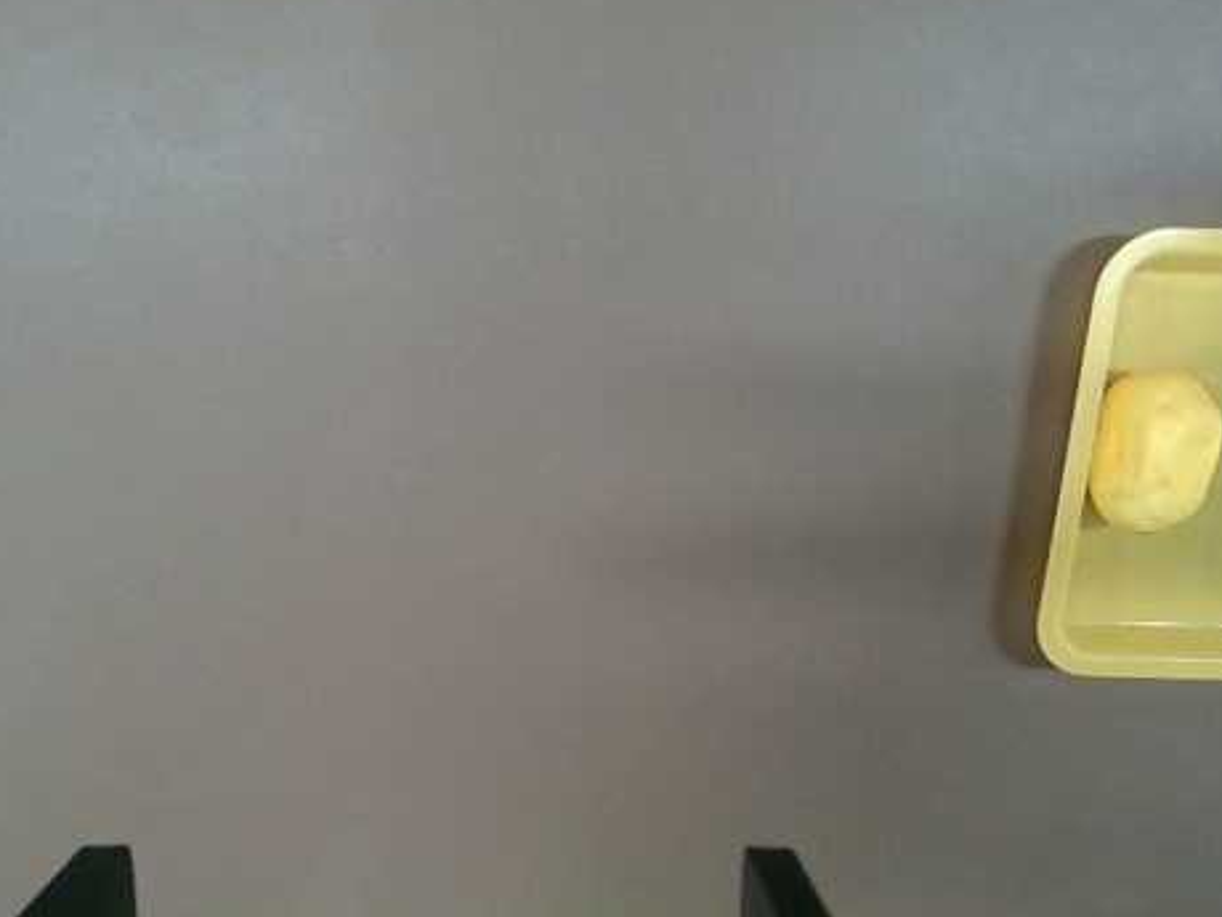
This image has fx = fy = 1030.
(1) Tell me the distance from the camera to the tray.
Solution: About 624 millimeters
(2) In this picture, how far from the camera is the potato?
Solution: About 568 millimeters
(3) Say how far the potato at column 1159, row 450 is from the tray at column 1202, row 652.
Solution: About 146 millimeters
